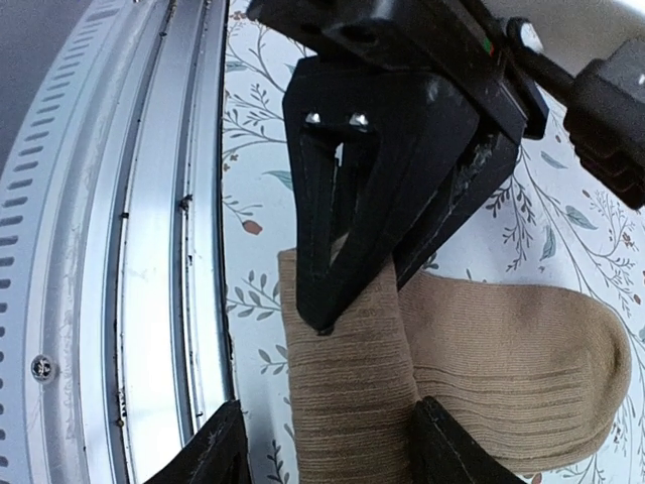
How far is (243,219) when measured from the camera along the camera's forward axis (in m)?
0.143

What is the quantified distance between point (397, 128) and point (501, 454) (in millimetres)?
129

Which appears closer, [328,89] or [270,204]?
[328,89]

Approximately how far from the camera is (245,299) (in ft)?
0.419

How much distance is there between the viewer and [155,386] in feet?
0.352

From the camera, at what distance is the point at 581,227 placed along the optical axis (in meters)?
0.177

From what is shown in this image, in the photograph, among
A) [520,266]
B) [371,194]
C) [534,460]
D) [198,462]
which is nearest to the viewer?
[198,462]

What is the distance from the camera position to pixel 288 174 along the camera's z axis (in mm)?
156

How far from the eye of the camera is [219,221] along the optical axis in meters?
0.141

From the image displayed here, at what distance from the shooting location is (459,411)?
0.114 metres

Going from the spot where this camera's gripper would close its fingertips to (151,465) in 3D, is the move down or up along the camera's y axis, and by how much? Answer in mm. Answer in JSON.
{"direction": "down", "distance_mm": 28}

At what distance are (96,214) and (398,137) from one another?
132 mm

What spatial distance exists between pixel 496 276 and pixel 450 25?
123 millimetres

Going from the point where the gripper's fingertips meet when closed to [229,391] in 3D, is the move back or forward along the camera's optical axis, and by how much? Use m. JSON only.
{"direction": "forward", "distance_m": 0.019}

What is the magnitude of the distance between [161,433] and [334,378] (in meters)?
0.069

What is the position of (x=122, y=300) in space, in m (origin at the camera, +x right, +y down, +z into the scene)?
(-0.080, 0.024, 0.118)

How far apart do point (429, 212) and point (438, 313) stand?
53 millimetres

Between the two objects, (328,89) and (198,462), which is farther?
(328,89)

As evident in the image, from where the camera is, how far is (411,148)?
7.3 cm

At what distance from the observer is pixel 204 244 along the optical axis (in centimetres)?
13.5

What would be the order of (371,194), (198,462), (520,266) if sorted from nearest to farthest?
(198,462), (371,194), (520,266)

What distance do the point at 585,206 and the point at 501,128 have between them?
0.164 metres

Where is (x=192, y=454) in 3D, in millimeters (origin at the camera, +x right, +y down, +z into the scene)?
(-29, 48, 63)

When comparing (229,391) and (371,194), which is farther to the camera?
(229,391)

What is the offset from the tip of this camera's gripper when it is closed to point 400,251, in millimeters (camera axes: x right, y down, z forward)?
(22, -49, 8)

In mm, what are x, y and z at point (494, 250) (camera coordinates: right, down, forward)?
(84, 5, 156)

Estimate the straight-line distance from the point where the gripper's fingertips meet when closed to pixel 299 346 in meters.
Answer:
0.023
